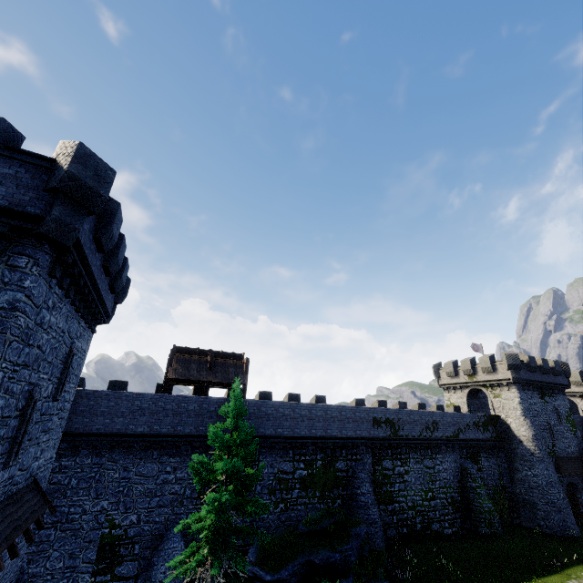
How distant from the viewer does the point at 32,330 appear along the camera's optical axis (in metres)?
8.85

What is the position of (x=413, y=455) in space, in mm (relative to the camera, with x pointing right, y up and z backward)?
(11597, -15679, -27797)

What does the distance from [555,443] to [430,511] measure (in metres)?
17.8

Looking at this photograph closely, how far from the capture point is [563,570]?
2011cm

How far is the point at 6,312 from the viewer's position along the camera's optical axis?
25.7 ft

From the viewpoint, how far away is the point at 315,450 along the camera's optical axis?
2412 cm

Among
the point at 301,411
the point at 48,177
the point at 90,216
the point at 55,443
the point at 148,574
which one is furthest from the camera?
the point at 301,411

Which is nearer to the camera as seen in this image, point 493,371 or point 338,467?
point 338,467

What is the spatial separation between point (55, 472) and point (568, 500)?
47645 millimetres

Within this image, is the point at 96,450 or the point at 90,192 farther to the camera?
the point at 96,450

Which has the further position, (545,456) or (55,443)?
(545,456)

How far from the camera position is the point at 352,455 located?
83.1 ft

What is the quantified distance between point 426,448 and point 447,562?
29.8 ft

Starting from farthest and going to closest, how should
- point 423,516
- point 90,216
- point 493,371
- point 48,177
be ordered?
point 493,371, point 423,516, point 90,216, point 48,177

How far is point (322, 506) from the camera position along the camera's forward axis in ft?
75.0

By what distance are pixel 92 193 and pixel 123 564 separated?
2098 cm

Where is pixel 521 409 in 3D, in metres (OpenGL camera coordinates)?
(25.40, -13.03, -32.19)

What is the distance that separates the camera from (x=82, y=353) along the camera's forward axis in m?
15.1

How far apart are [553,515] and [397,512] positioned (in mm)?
16055

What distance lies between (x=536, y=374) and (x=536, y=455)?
9103 mm

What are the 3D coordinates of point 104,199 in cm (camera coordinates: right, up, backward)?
(-628, 310, -978)

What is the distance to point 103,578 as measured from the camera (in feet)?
54.5

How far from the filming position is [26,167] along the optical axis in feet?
28.8
